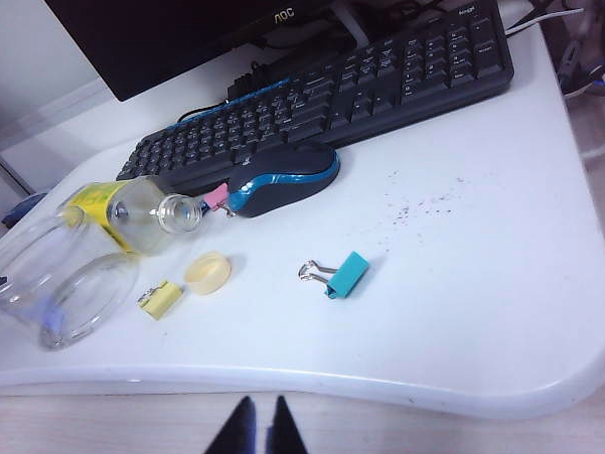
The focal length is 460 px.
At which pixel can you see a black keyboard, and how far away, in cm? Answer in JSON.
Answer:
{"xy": [335, 90], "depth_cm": 42.6}

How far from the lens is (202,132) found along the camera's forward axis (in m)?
0.511

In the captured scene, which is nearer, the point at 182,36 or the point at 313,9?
the point at 313,9

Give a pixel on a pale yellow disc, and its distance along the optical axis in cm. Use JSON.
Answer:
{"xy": [208, 272], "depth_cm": 31.9}

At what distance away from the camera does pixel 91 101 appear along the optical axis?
75.5 cm

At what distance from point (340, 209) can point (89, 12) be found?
415 mm

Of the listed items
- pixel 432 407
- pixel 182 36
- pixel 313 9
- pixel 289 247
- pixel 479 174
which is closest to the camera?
pixel 432 407

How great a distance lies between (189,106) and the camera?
70.1 cm

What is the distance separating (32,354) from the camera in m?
0.374

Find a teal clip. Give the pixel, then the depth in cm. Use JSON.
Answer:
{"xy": [343, 276], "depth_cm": 24.7}

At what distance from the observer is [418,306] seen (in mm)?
223

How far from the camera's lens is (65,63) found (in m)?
0.731

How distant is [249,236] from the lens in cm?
35.2

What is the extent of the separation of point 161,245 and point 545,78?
32.5 cm

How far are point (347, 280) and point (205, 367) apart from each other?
96 millimetres

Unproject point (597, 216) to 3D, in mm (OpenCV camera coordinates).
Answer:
(138, -5, 213)

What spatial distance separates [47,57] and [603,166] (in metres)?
0.775

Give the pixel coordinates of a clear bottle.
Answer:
(134, 214)

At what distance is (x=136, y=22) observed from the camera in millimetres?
522

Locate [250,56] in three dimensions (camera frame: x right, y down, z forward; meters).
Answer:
(-0.070, -0.229, 0.618)

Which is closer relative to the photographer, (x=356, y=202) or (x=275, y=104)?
(x=356, y=202)
